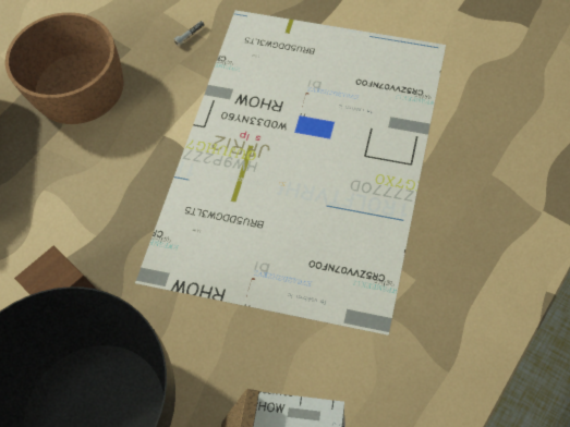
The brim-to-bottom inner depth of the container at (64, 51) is 1.7 inches.
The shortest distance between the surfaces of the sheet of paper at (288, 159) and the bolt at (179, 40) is 0.9 inches.
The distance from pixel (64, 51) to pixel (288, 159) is 9.6 inches.
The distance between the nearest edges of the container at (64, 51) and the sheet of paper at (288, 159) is 2.9 inches.
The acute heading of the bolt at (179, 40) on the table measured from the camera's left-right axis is 45 degrees.
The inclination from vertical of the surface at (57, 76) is 90 degrees.
